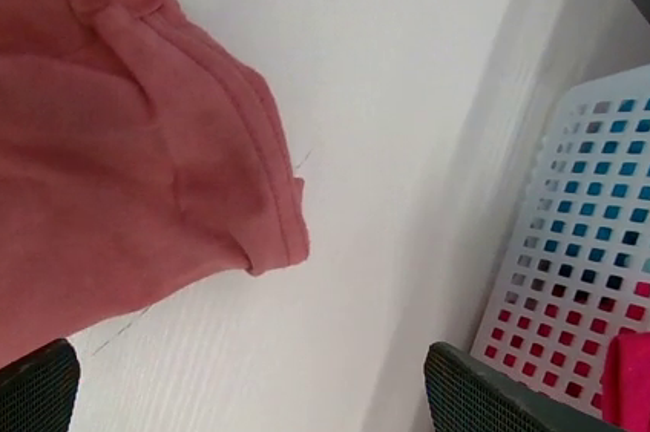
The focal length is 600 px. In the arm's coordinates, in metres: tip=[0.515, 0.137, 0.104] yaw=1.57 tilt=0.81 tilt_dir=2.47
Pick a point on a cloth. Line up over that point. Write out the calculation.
Cloth: at (16, 152)
Going straight down, the gripper lands at: (127, 279)
Error right in the image ≈ -0.034 m
Error up in the image ≈ 0.046 m
Image right, in the arm's axes = (cos(yaw), sin(yaw)) = (cos(1.57), sin(1.57)) = (0.001, 1.000)
Image up, in the arm's axes = (-sin(yaw), cos(yaw)) = (-1.000, 0.001)
Move = error right × image right + error up × image up = -0.034 × (0.001, 1.000) + 0.046 × (-1.000, 0.001) = (-0.046, -0.034) m
Target = tip + move = (0.515, 0.137) + (-0.046, -0.034) = (0.469, 0.103) m
Distance to move = √((-0.046)² + (-0.034)²) = 0.057 m
Lined up already (within 0.02 m)? 0.057 ≥ 0.02, so no
